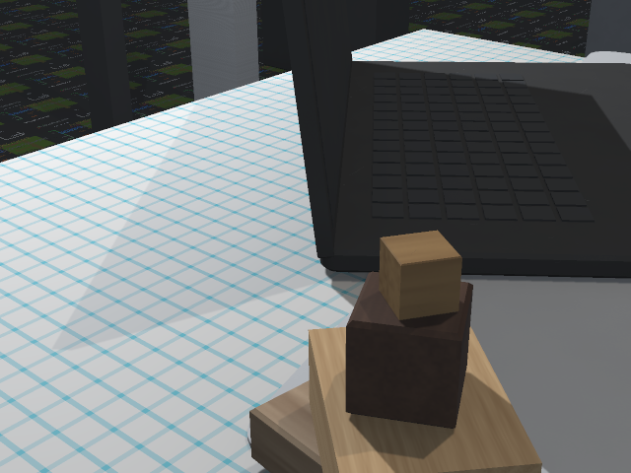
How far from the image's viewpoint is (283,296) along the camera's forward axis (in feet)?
1.368

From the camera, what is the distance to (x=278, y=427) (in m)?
0.292

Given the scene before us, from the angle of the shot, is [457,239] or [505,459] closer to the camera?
[505,459]

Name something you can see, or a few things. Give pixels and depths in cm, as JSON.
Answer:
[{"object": "block", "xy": [406, 360], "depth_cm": 23.7}]

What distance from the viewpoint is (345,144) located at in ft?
1.823

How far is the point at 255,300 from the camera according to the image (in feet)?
1.358

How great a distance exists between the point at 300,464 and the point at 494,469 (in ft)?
0.250

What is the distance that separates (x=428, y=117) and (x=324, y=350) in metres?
0.347

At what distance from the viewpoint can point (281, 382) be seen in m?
0.356

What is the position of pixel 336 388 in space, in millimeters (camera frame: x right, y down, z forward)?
(6, 44, 262)

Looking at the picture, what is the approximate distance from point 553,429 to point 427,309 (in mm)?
115

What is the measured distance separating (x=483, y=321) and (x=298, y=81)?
0.131 metres

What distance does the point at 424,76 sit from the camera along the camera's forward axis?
2.253 feet

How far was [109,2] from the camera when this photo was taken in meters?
2.418

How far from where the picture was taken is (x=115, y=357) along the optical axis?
37.3cm

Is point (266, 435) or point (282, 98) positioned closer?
point (266, 435)

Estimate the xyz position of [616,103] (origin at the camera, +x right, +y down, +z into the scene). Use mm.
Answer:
(207, -91, 622)

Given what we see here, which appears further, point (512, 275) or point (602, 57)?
point (602, 57)
